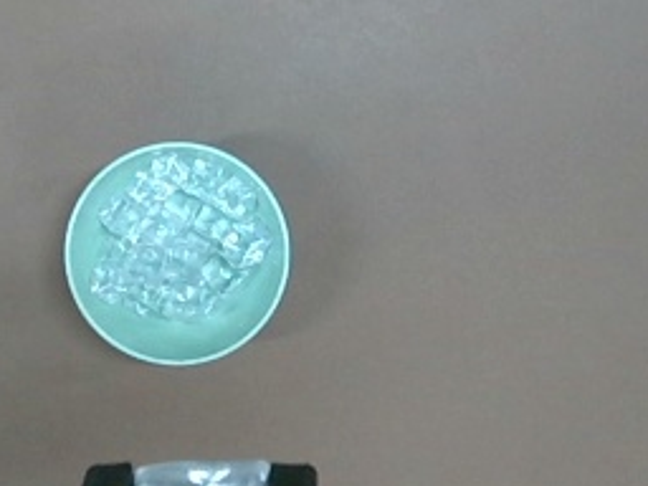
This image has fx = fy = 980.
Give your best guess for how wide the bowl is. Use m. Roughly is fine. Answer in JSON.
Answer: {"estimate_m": 0.14}
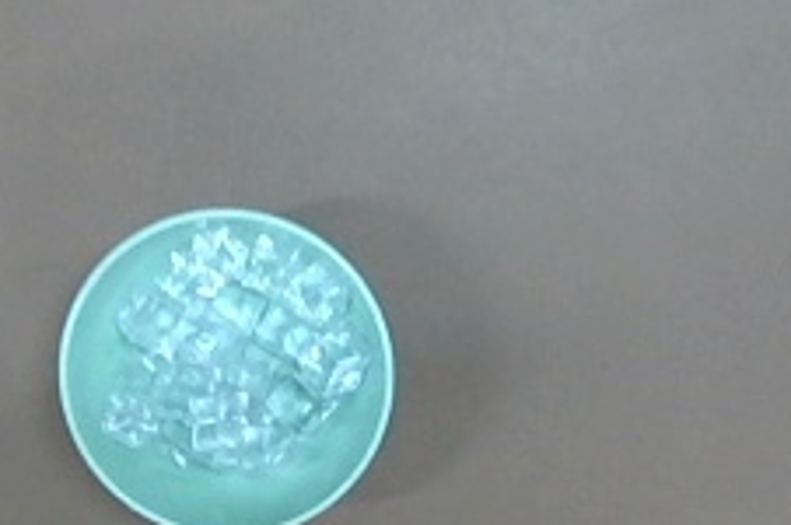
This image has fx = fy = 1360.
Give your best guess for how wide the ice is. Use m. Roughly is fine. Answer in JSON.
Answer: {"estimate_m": 0.11}
